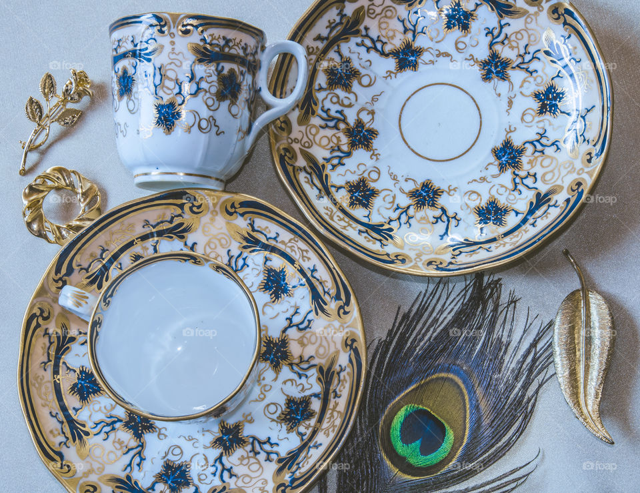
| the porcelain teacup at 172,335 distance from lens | 29.6 cm |
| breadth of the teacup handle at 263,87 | 1.8 cm |
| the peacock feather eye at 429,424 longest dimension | 4.9 cm |
